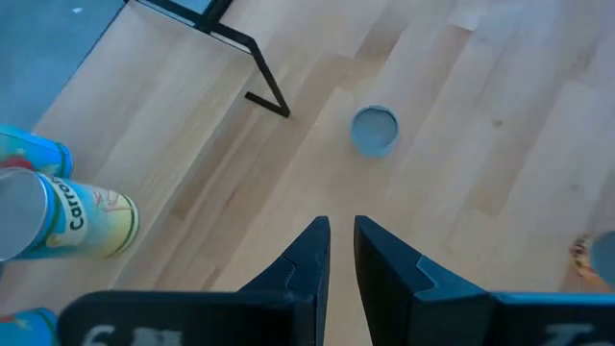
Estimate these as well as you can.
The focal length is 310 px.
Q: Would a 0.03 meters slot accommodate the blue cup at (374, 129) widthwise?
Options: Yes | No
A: No
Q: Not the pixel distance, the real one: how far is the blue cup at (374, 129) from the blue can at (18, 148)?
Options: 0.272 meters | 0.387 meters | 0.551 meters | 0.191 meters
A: 0.387 meters
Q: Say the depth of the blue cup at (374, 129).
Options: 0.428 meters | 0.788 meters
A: 0.428 meters
